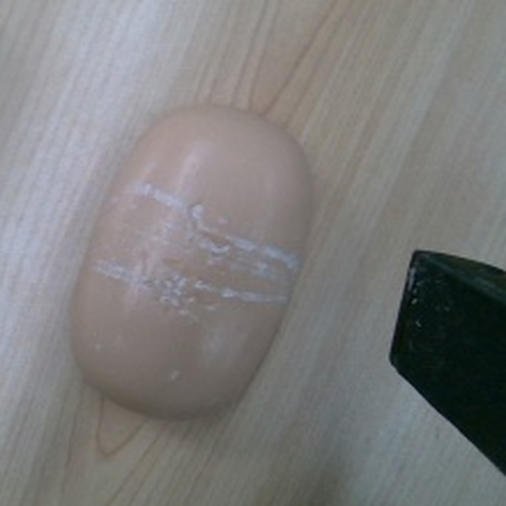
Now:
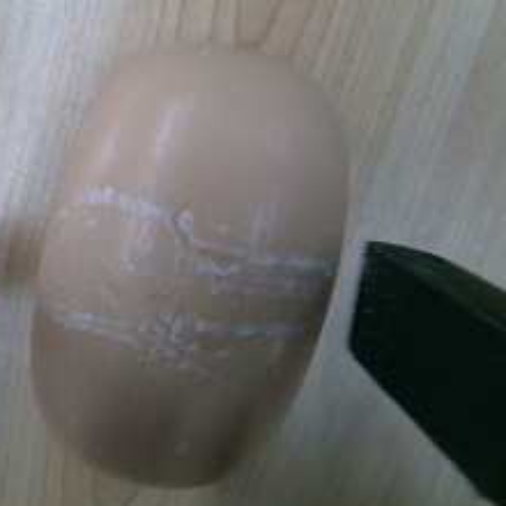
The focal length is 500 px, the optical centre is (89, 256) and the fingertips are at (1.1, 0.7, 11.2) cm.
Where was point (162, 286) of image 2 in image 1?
[175, 254]
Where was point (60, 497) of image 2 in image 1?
[71, 431]
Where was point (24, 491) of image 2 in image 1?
[41, 424]
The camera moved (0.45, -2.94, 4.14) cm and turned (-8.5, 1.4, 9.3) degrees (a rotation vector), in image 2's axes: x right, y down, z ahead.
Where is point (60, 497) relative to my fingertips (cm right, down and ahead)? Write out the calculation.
Match in image 1: (71, 431)
Lens distortion: small
With the camera's turn undone = (71, 431) rotated by (8.5, -1.4, -9.3) degrees = (81, 353)
Parallax in y = 353 - 497 = -144 px
Pixels from centre = 353 - 256 = 97 px
Depth = (focal length * move down - pixels from centre * move ahead) / parallax = (500 * (-2.94) - 97 * 4.14) / (-144) = (-1470 - 401.58) / (-144) = -1871.58 / (-144) = 13.0 cm
Right of the camera = (x - centre x) * depth / focal length = (60 - 89) * 13.0 / 500 = -0.8 cm
Down from the camera = (y - centre y) * depth / focal length = (497 - 256) * 13.0 / 500 = 6.3 cm
Offset = (right, down, depth) - fingertips = (-0.8, 6.3, 13.0) - (1.1, 0.7, 11.2) = (-1.9, 5.6, 1.8) cm
Would closing now pinch that exact spot? no
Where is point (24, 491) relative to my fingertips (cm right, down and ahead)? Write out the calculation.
Match in image 1: (41, 424)
Lens distortion: small
With the camera's turn undone = (41, 424) rotated by (8.5, -1.4, -9.3) degrees = (52, 352)
Parallax in y = 352 - 491 = -139 px
Pixels from centre = 352 - 256 = 96 px
Depth = (focal length * move down - pixels from centre * move ahead) / parallax = (500 * (-2.94) - 96 * 4.14) / (-139) = (-1470 - 397.44) / (-139) = -1867.44 / (-139) = 13.4 cm
Right of the camera = (x - centre x) * depth / focal length = (24 - 89) * 13.4 / 500 = -1.7 cm
Down from the camera = (y - centre y) * depth / focal length = (491 - 256) * 13.4 / 500 = 6.3 cm
Offset = (right, down, depth) - fingertips = (-1.7, 6.3, 13.4) - (1.1, 0.7, 11.2) = (-2.8, 5.6, 2.2) cm
Would closing now pinch that exact spot? no
